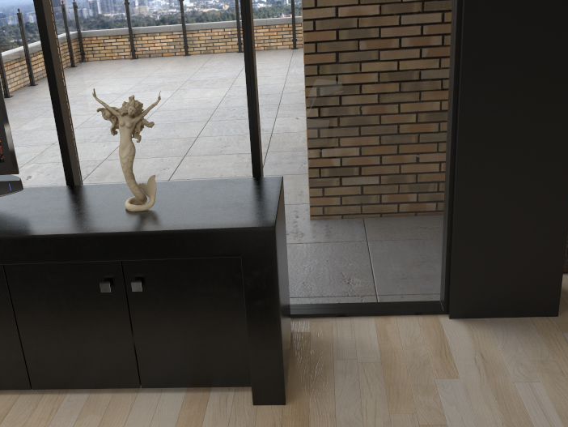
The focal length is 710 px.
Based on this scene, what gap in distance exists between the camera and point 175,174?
3267 millimetres

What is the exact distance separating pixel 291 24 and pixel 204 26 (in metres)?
0.36

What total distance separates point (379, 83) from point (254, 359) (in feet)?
4.21

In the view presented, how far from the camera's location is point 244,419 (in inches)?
104

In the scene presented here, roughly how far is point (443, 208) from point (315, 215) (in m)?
0.58

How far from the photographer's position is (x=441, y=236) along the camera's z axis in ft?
10.9

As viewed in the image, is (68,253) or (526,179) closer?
(68,253)

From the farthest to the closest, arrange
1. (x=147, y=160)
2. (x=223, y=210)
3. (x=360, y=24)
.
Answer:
(x=147, y=160) → (x=360, y=24) → (x=223, y=210)

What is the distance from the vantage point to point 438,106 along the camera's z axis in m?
3.12

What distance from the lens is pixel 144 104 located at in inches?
125

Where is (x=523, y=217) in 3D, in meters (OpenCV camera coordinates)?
(1.04, 0.02, 3.16)

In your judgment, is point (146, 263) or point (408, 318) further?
point (408, 318)

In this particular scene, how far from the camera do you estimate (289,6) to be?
301 centimetres

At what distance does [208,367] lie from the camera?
2.79m

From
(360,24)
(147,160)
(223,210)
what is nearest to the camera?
(223,210)

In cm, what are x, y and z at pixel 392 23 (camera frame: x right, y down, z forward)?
(44, -77, 302)

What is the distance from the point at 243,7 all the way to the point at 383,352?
1.55 meters

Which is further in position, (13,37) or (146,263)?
(13,37)

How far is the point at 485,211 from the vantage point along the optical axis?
3.16 m

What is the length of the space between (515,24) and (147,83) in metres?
1.52

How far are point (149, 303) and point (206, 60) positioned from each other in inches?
42.6

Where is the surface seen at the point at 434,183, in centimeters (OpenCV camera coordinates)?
(67, -13, 323)

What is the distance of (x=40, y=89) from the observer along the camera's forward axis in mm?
3165
